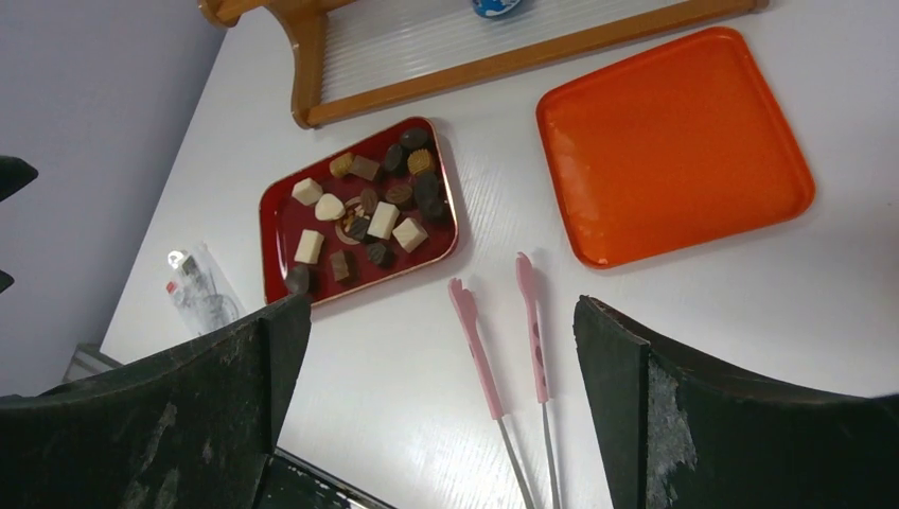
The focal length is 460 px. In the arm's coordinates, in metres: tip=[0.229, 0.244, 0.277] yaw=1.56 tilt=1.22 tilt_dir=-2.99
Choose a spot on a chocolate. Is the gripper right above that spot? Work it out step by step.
Chocolate: at (379, 253)
Going straight down, the gripper lands at: (578, 366)
Offset right in the image ≈ -0.187 m
Offset up in the image ≈ 0.115 m
Image right, in the arm's axes = (cos(yaw), sin(yaw)) = (cos(1.56), sin(1.56)) = (0.011, 1.000)
Image up, in the arm's axes = (-sin(yaw), cos(yaw)) = (-1.000, 0.011)
Move = offset right × image right + offset up × image up = -0.187 × (0.011, 1.000) + 0.115 × (-1.000, 0.011) = (-0.117, -0.186) m
Goal = tip + move = (0.229, 0.244) + (-0.117, -0.186) = (0.112, 0.058) m
Distance to move = √((-0.117)² + (-0.186)²) = 0.220 m
Lined up (within 0.02 m)? 0.220 ≥ 0.02, so no
